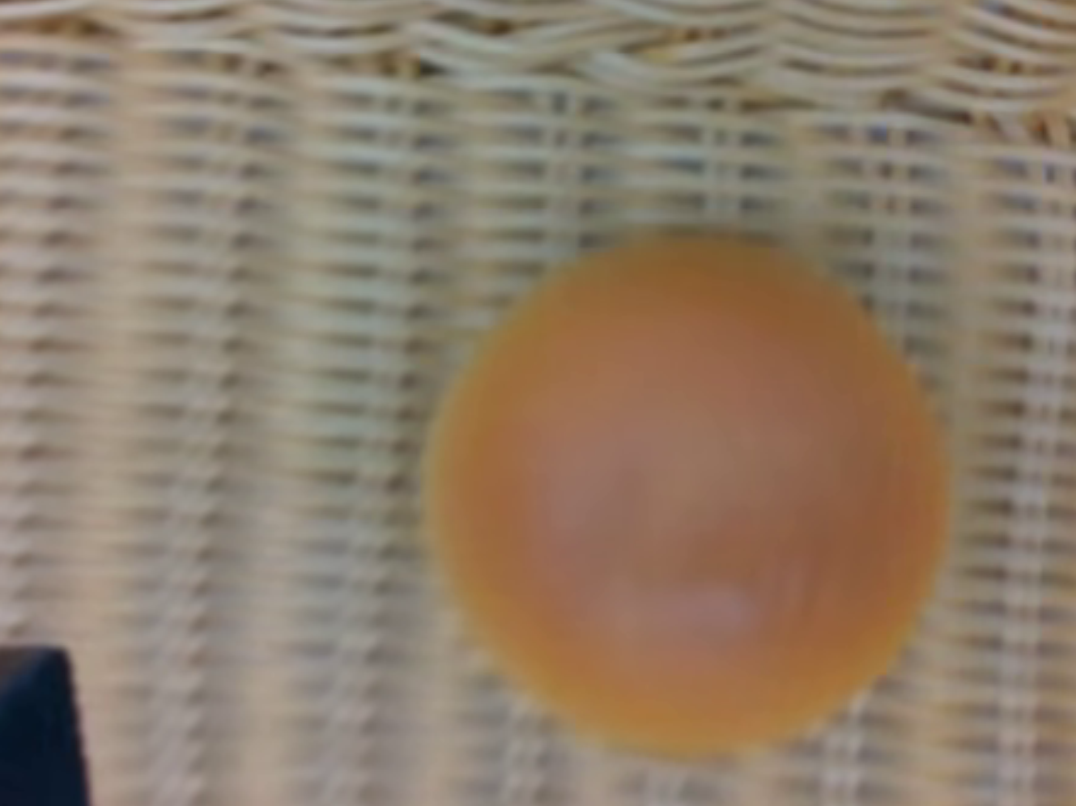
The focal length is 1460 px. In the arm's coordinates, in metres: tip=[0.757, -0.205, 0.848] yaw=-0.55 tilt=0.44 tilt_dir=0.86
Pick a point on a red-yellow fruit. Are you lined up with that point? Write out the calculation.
Red-yellow fruit: pixel (686, 489)
Where the gripper would land: (573, 603)
Offset right in the picture ≈ 0.013 m
Offset up in the picture ≈ 0.014 m
Picture right, in the arm's axes = (cos(yaw), sin(yaw)) = (cos(-0.55), sin(-0.55)) = (0.853, -0.523)
Picture up, in the arm's axes = (-sin(yaw), cos(yaw)) = (0.523, 0.853)
Move = offset right × picture right + offset up × picture up = 0.013 × (0.853, -0.523) + 0.014 × (0.523, 0.853) = (0.018, 0.005) m
New position = tip + move = (0.757, -0.205) + (0.018, 0.005) = (0.775, -0.200) m
Length of the move = √(0.018² + 0.005²) = 0.019 m
Lined up (within 0.02 m)? 0.019 < 0.02, so yes
